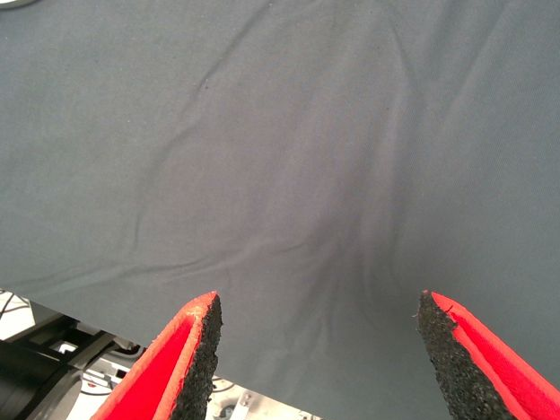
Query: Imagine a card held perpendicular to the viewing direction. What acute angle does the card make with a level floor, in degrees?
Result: 13°.
